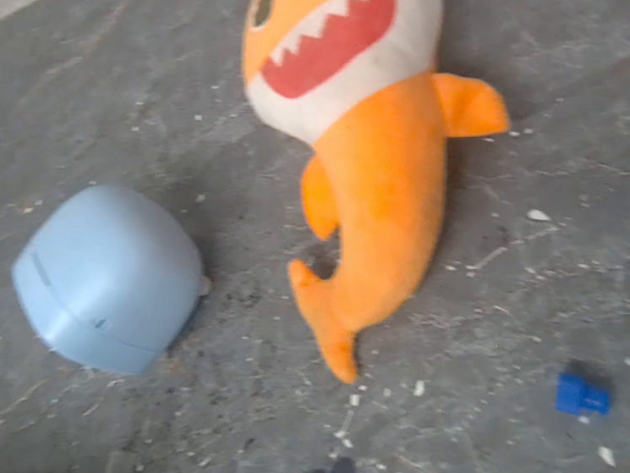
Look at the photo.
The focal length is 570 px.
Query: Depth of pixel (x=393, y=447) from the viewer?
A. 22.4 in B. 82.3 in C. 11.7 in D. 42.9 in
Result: C
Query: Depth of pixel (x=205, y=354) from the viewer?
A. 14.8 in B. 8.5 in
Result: A
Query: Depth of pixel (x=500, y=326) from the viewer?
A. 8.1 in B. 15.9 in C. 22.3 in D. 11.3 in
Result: D
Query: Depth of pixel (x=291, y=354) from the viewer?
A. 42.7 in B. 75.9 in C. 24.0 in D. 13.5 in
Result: D
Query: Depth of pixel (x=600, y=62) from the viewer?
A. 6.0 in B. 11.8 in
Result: B
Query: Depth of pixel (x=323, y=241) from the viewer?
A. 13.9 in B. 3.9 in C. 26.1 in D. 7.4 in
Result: A
